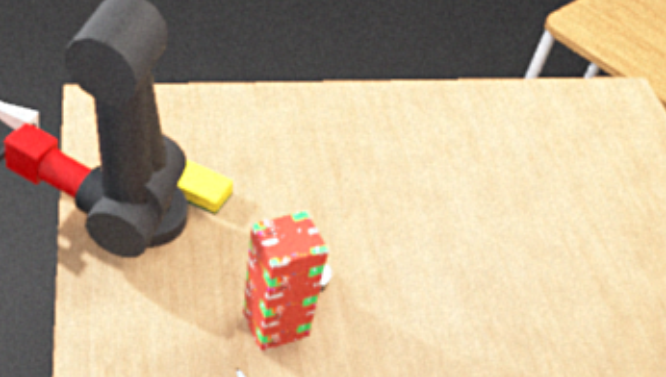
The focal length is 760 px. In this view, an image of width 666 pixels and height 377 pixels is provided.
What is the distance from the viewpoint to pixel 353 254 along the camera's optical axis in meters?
1.167

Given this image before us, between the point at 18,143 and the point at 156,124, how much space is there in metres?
0.212

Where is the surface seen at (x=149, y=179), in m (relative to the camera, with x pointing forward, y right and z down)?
(1.032, -0.251, -0.012)

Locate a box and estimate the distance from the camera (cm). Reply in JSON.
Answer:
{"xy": [283, 279], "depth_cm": 91.7}

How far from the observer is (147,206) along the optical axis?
104.5 centimetres

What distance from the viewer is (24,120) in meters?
1.105

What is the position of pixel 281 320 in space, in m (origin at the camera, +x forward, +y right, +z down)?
(0.985, -0.068, 0.172)

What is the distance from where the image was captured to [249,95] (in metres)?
1.386

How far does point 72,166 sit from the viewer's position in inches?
41.90

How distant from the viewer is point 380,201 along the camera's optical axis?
1.254 meters

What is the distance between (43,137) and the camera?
1.075 m

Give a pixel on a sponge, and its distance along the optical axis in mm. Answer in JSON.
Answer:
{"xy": [204, 187], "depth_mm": 1175}

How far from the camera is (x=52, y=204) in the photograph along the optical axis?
6.343 ft

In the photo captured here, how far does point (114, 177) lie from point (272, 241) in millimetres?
249
